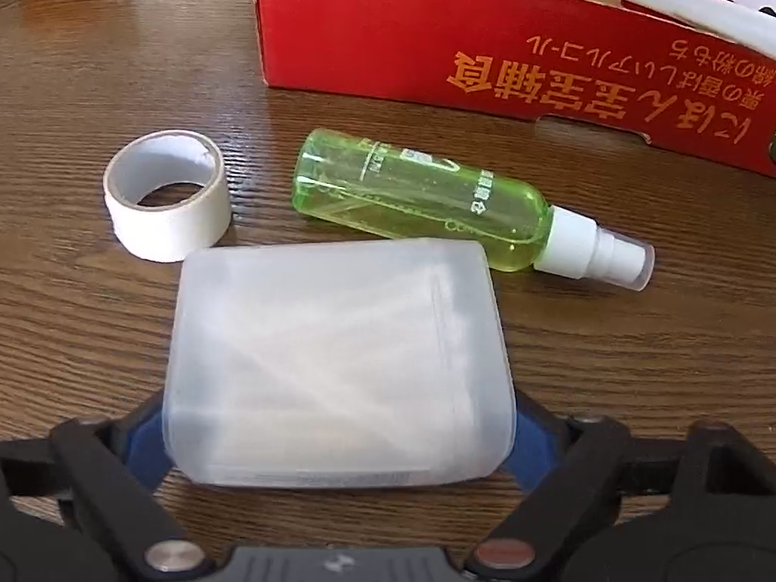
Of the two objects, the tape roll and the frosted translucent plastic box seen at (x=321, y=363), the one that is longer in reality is the frosted translucent plastic box.
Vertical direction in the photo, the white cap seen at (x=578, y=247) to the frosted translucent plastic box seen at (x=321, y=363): down.
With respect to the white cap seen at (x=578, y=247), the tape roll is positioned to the left in the frame.
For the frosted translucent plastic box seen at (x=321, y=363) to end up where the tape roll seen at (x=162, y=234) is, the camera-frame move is 5.7 centimeters to the left, 3.2 centimeters up and 5.8 centimeters forward.
